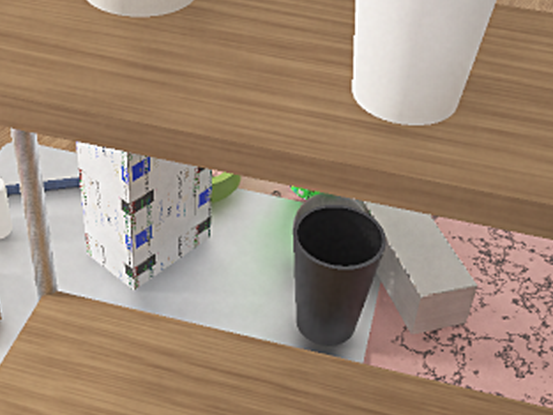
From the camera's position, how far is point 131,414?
2.018ft

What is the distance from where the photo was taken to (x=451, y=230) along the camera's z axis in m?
0.81

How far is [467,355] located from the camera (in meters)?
0.70

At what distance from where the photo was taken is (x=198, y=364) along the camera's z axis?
0.65 metres

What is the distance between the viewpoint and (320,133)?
14.01 inches

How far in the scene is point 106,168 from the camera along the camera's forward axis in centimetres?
65.7

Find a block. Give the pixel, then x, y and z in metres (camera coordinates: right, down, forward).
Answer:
(421, 271), at (0.117, 0.051, 0.701)

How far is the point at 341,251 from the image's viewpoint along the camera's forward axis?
2.288ft
